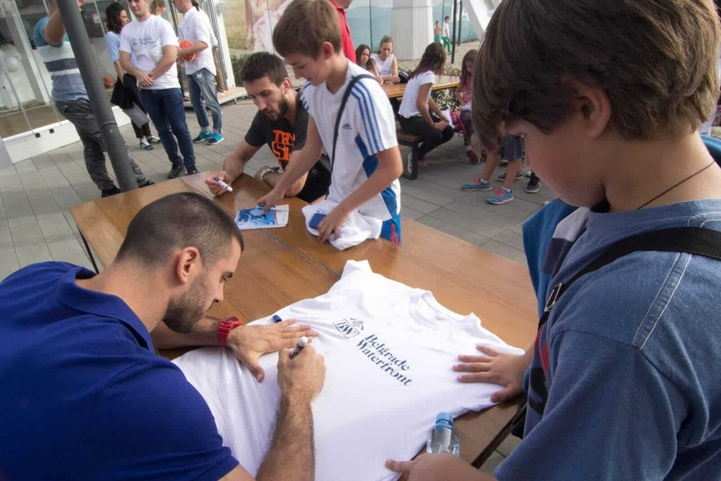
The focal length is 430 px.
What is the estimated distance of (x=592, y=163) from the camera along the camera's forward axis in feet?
1.92

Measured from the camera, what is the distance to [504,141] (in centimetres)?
75

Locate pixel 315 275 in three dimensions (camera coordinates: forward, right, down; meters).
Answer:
(1.71, -0.18, 0.14)

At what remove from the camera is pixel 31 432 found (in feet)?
2.45

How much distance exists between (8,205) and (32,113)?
288 cm

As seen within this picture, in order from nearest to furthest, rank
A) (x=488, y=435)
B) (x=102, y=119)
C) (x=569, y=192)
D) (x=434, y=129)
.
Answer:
(x=569, y=192) < (x=488, y=435) < (x=102, y=119) < (x=434, y=129)

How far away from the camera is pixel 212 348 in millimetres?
1327

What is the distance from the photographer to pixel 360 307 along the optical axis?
142cm

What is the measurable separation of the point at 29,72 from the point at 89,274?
7481 mm

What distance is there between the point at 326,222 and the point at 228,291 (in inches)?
20.9

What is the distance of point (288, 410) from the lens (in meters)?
1.03

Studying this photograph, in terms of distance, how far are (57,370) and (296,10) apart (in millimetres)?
1516

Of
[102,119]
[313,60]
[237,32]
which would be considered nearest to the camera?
[313,60]

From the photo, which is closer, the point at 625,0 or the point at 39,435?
the point at 625,0

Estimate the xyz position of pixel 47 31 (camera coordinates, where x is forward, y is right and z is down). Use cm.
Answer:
(380, -278, -186)

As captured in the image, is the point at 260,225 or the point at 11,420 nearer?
the point at 11,420

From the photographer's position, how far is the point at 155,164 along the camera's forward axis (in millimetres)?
5629

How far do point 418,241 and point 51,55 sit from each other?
3976mm

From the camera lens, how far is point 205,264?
118 centimetres

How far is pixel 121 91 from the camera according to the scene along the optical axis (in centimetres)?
513

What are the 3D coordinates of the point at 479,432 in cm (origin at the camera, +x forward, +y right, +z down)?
(101, 28, 46)

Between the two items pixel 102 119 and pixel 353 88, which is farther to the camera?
pixel 102 119

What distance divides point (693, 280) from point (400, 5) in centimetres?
1216
